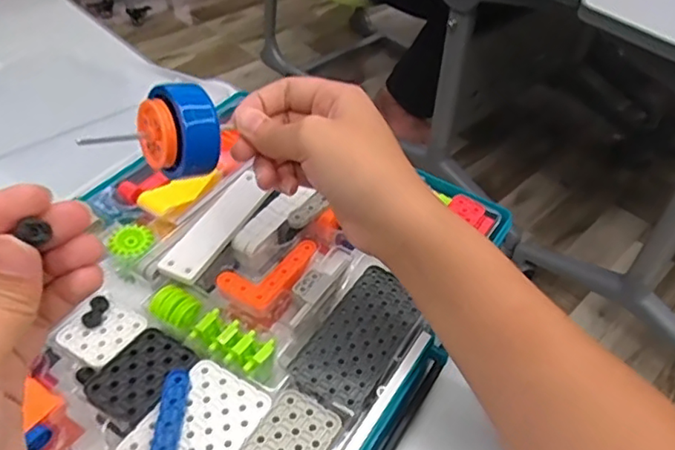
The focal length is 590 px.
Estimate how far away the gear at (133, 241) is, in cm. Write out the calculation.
Edges: (106, 240), (155, 240)
Actual span ≈ 3.2 cm
Span in pixels = 155 - 106 = 49 px
Depth = focal length · actual span / span in pixels = 590 · 3.2 / 49 = 38.5 cm
